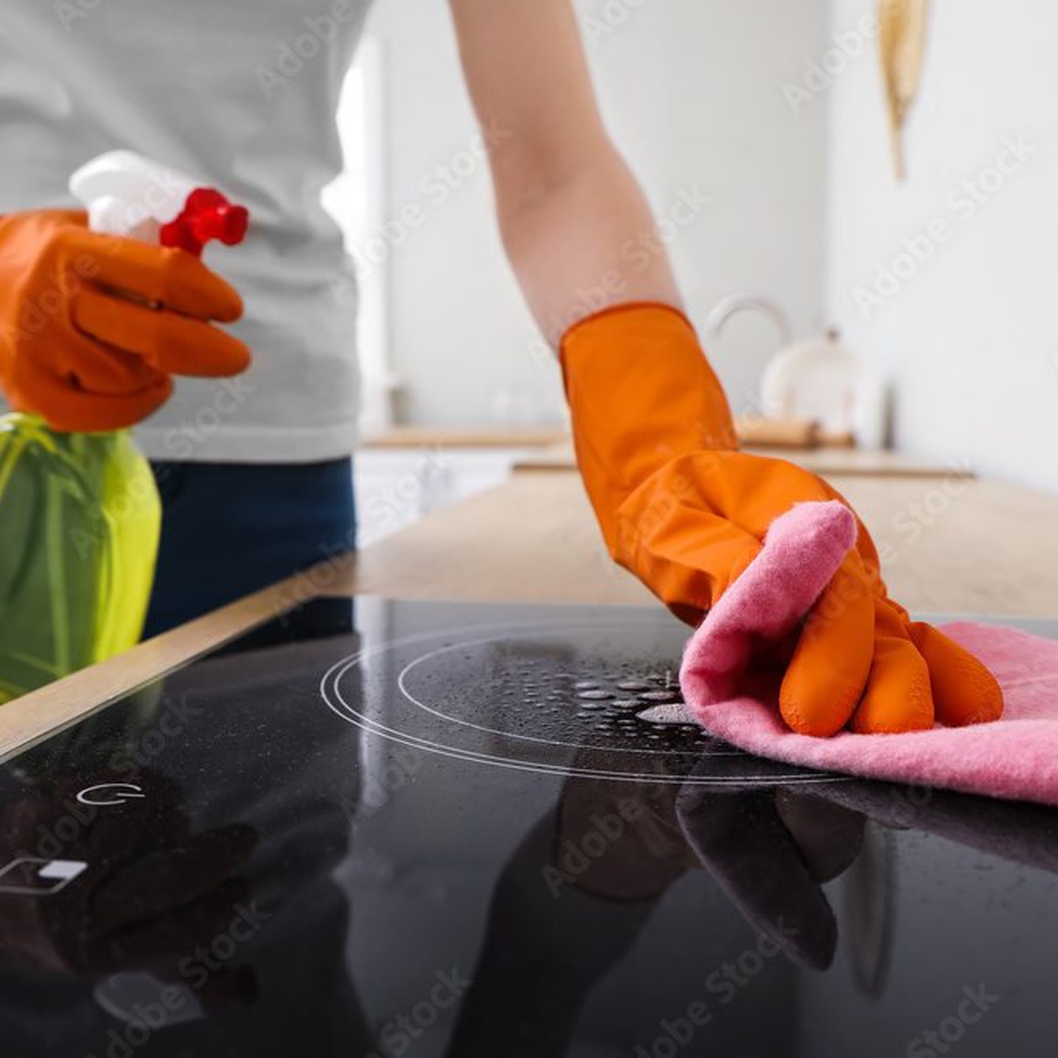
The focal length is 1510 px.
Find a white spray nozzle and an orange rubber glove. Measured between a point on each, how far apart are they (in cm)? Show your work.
White spray nozzle: at (130, 194), depth: about 68.3 cm
Orange rubber glove: at (7, 297), depth: about 69.2 cm
Offset in the image plane: about 7.4 cm
Depth offset = 69.2 - 68.3 = 0.9 cm
Straight-line distance = sqrt(offset in the image plane^2 + depth offset^2) = sqrt(7.4^2 + 0.9^2) = 7.5 cm
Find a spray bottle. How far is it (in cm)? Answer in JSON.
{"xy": [64, 498], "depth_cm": 76.6}
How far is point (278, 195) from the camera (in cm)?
94.1
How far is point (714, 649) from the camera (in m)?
0.574
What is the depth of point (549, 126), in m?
0.919
